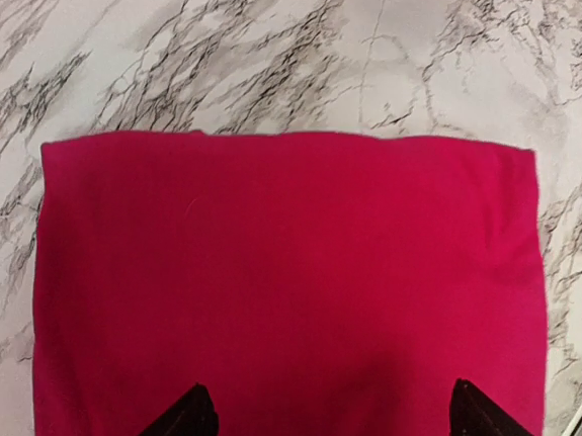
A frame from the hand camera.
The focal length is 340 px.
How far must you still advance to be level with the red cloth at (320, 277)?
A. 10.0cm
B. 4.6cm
B.
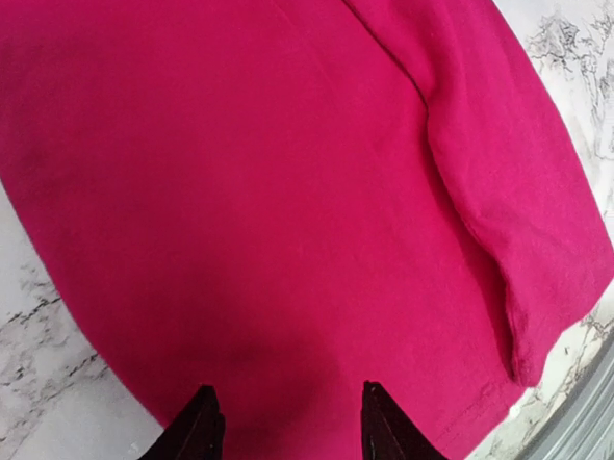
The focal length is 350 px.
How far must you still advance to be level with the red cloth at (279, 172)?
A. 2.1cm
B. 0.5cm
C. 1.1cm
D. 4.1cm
D.
